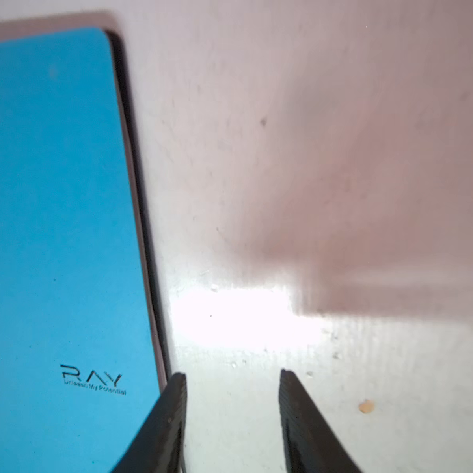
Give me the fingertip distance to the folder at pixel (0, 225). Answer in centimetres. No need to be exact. 14 cm
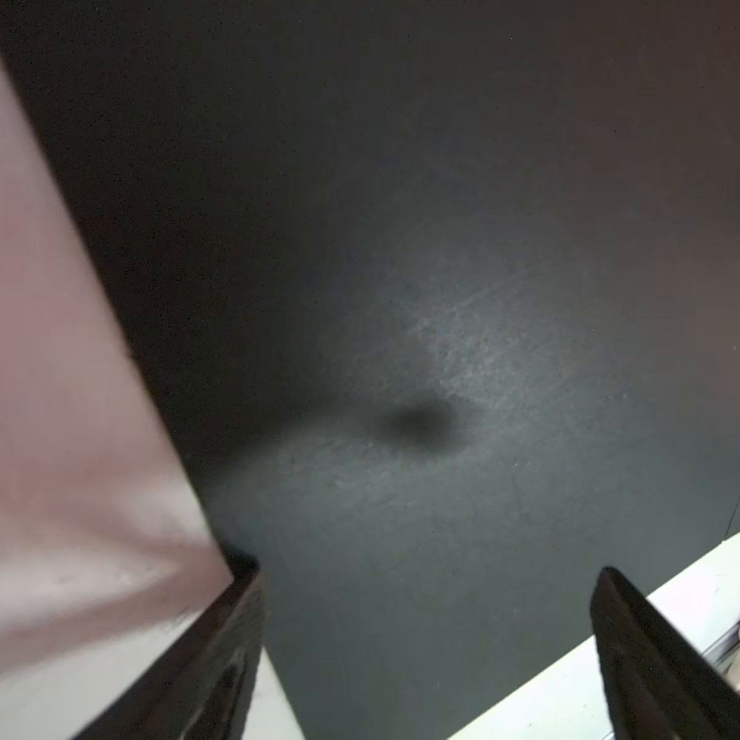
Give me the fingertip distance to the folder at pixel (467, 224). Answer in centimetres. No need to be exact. 8 cm
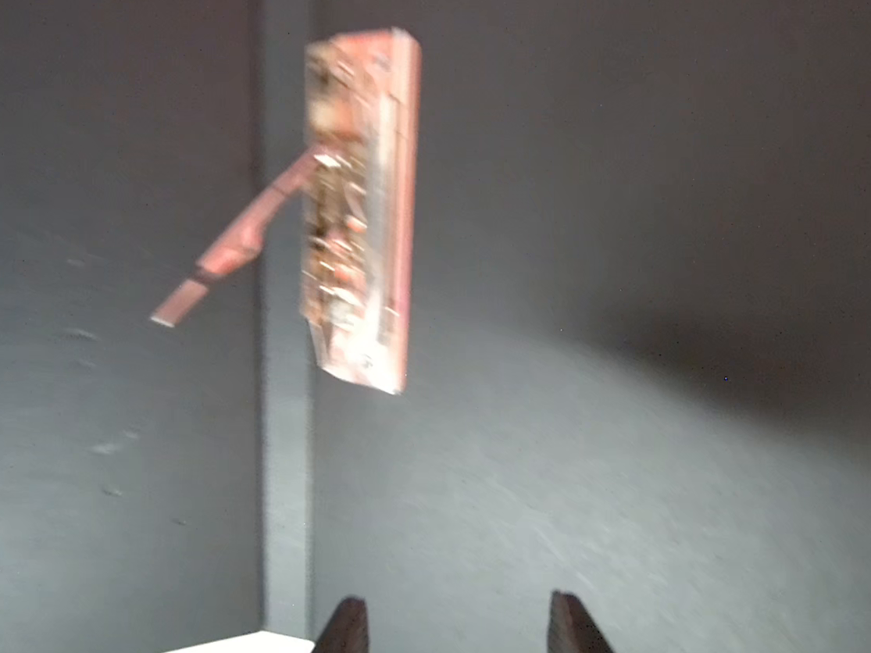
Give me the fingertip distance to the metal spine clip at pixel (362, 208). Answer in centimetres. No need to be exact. 11 cm
